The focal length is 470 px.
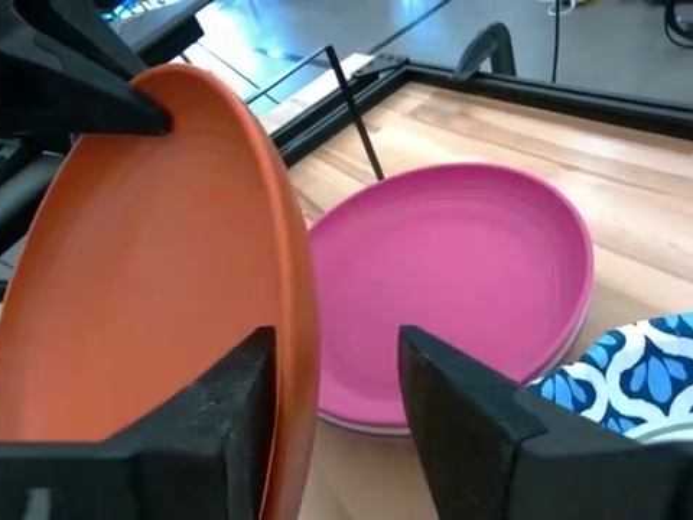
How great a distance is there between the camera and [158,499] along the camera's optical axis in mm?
36

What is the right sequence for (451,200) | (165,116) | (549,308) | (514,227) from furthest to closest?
(451,200)
(514,227)
(549,308)
(165,116)

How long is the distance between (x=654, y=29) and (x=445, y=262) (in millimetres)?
2367

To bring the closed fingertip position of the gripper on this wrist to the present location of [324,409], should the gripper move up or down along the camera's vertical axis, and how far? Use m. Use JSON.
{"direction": "down", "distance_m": 0.060}

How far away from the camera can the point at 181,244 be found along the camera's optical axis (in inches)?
6.70

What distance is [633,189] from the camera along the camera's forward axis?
39.5 centimetres

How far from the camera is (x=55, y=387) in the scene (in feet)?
0.622

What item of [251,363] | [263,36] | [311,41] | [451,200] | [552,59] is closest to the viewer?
[251,363]

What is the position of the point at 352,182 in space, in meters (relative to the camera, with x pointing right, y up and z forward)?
(0.006, 0.087, 0.531)

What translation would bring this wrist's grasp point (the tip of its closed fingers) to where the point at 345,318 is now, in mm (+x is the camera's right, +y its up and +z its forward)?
(0, -19, 197)

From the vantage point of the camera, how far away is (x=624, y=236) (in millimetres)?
366

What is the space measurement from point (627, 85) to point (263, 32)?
313.2cm

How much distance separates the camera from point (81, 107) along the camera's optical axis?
0.167 m

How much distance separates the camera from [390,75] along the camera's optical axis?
25.59 inches

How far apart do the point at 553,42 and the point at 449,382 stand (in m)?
2.659

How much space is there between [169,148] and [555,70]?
2322 millimetres

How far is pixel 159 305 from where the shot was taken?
0.172 metres

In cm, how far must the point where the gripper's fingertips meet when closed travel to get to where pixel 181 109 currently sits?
11.2

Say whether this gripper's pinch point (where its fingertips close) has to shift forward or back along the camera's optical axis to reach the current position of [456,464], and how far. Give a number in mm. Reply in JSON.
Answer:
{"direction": "back", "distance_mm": 31}

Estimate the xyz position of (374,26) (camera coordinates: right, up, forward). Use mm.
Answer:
(189, 1635, 3309)

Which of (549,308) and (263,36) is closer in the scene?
(549,308)

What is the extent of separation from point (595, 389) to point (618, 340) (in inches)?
0.90

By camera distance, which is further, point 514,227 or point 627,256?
point 627,256

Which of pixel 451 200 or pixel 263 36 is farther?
pixel 263 36

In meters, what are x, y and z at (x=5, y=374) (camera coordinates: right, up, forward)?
(-0.158, -0.053, 0.198)

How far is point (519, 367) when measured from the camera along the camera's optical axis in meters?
0.230
